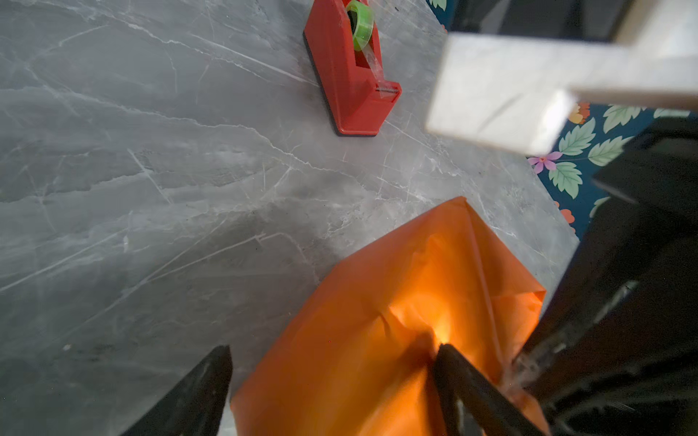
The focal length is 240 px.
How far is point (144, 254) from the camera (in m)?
0.166
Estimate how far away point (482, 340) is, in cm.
9.3
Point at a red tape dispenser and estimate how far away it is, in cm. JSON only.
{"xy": [340, 32], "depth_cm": 24.3}
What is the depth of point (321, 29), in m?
0.270
